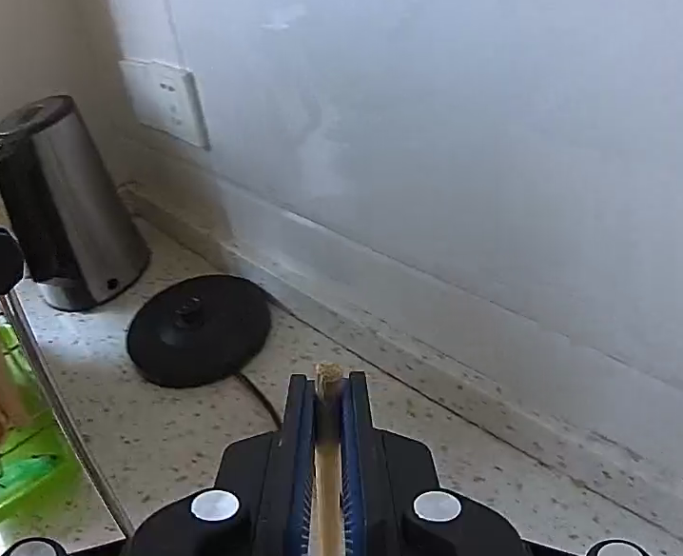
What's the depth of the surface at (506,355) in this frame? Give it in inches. 16.8 inches
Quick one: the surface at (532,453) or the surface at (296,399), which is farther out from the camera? The surface at (532,453)
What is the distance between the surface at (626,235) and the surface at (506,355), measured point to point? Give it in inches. 6.2 inches
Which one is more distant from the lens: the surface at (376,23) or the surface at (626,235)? The surface at (376,23)
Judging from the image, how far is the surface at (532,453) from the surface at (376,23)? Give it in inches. 13.5 inches
